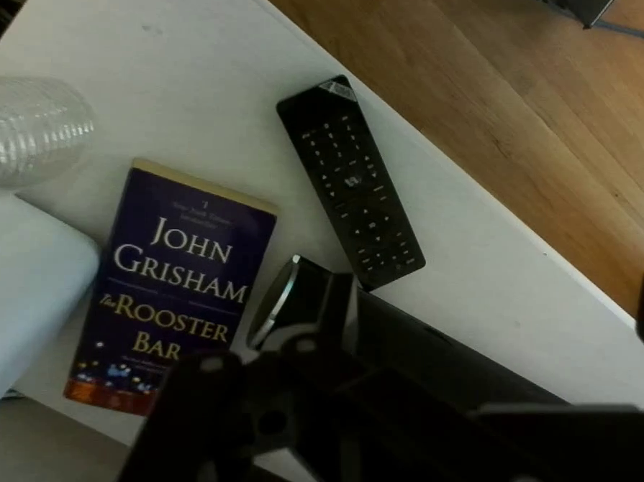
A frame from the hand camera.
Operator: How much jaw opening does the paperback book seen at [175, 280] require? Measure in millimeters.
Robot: The paperback book seen at [175, 280]: about 105 millimeters.
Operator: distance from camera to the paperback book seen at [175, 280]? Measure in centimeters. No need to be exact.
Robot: Maybe 39 centimeters.
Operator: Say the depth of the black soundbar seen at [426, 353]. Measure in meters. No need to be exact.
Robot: I'd say 0.42 meters.
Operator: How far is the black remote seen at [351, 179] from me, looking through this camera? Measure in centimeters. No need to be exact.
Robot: Approximately 39 centimeters.
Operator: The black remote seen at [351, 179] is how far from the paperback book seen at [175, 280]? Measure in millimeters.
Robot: Just about 148 millimeters.
